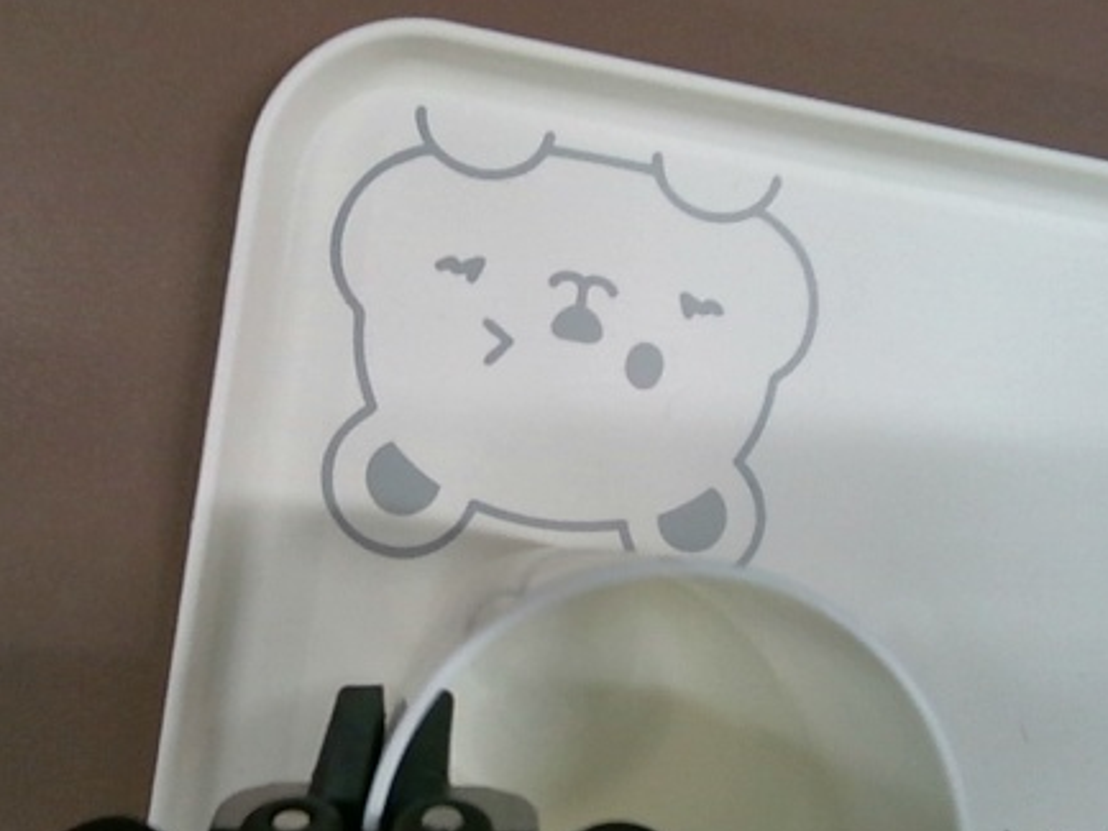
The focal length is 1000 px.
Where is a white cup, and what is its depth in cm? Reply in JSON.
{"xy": [681, 696], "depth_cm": 20.3}
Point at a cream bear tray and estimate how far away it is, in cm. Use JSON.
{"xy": [561, 295], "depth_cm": 20.4}
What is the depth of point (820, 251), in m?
0.212
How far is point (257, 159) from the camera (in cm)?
18.5
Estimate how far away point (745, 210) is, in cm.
20.9
